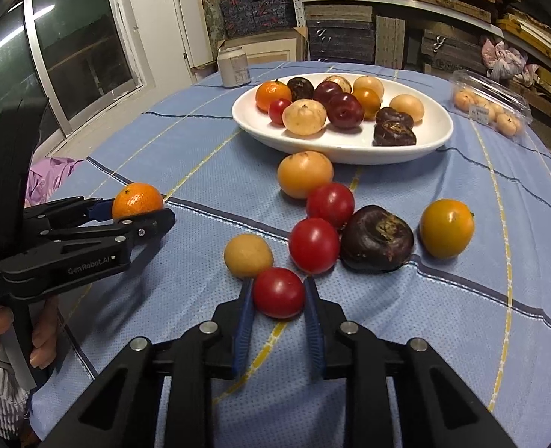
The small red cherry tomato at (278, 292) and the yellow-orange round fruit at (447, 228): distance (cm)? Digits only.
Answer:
10.2
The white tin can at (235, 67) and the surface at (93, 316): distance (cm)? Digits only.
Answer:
49.4
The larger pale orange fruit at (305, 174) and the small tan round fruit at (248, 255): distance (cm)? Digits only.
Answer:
6.7
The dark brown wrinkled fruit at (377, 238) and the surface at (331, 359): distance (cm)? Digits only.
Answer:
7.8
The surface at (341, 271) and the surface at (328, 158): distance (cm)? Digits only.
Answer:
8.7
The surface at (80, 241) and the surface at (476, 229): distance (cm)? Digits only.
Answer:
27.3
